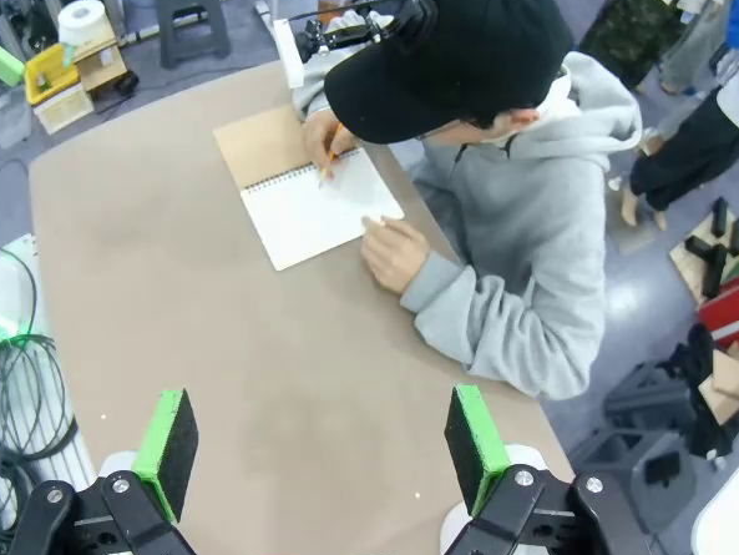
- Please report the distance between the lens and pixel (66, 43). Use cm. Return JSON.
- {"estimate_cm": 140.0}
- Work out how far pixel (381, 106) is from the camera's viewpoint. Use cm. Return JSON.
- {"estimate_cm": 42.9}
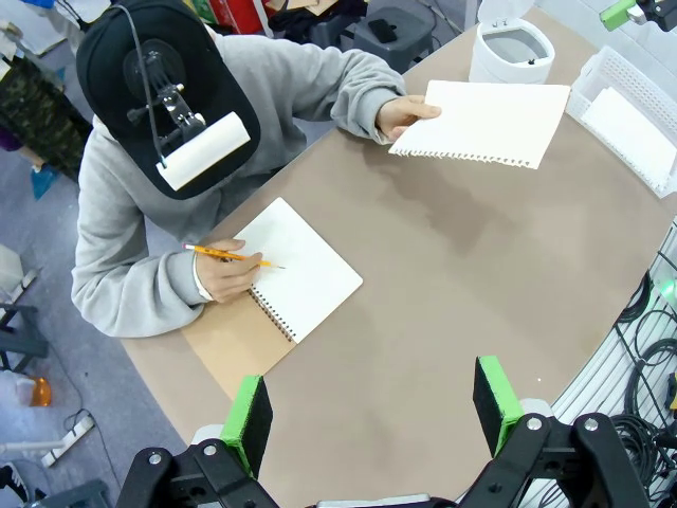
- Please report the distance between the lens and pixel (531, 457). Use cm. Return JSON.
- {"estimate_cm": 8.2}
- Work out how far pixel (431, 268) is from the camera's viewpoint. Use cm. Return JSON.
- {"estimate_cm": 58.0}
